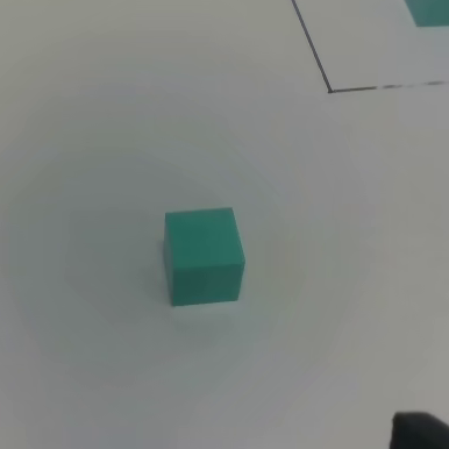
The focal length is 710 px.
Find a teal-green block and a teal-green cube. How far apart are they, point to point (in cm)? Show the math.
Teal-green block: at (436, 2), depth ≈ 56.9 cm
Teal-green cube: at (204, 256), depth ≈ 39.5 cm
Gap in the image plane ≈ 28.5 cm
Depth gap = 56.9 - 39.5 = 17.4 cm
Distance = √(gap in the image plane² + depth gap²) = √(28.5² + 17.4²) = 33.4 cm
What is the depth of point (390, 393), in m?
0.391
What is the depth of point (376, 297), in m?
0.428
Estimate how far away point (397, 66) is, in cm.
54.8
